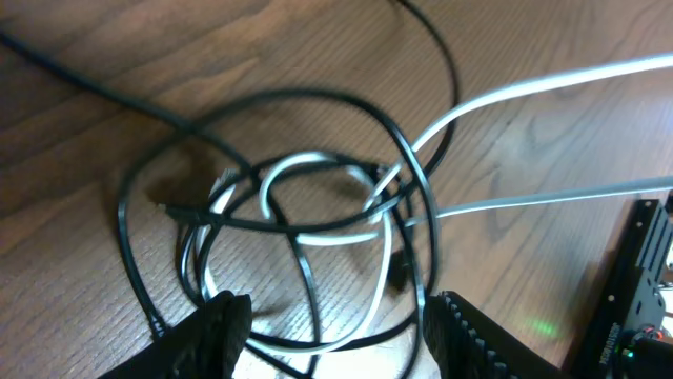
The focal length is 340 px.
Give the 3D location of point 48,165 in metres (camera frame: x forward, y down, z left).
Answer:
(0.142, -0.010, 0.122)

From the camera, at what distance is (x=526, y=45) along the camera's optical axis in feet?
1.042

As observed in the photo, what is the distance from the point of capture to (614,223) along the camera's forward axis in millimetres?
390

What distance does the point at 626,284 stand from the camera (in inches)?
14.14

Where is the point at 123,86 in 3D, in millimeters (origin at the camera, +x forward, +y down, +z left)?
(157, -48, 100)

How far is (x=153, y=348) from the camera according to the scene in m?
0.061

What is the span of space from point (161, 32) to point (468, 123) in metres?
0.220

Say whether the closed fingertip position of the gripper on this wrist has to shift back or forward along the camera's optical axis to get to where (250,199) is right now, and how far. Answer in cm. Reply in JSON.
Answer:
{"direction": "forward", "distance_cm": 8.9}

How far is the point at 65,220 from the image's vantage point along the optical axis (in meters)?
0.144

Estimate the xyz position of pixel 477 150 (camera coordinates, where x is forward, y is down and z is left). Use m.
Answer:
(0.278, -0.032, -0.113)

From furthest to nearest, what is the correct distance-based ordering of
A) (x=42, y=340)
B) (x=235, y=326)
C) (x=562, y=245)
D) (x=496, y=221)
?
1. (x=562, y=245)
2. (x=496, y=221)
3. (x=42, y=340)
4. (x=235, y=326)

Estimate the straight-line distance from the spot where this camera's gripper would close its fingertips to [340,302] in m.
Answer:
0.118

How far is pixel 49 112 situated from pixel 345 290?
0.564ft

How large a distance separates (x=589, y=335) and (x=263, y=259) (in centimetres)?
35.3

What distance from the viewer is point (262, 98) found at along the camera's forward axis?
7.48 inches

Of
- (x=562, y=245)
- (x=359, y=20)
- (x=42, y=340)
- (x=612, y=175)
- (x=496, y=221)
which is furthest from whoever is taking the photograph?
(x=612, y=175)

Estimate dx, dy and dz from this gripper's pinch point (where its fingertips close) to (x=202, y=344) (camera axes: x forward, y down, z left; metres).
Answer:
(-0.031, -0.004, 0.025)

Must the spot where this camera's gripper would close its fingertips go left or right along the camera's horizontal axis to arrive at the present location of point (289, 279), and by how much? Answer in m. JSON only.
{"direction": "left", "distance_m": 0.027}

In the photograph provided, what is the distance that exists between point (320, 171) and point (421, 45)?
0.418ft

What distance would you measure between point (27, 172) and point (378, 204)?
0.169m

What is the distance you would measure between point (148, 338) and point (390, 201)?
14.4 cm

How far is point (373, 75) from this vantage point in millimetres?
229

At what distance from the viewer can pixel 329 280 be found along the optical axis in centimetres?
20.6

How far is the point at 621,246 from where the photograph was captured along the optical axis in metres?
0.392

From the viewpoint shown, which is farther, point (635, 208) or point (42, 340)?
point (635, 208)

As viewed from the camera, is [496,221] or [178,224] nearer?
[178,224]
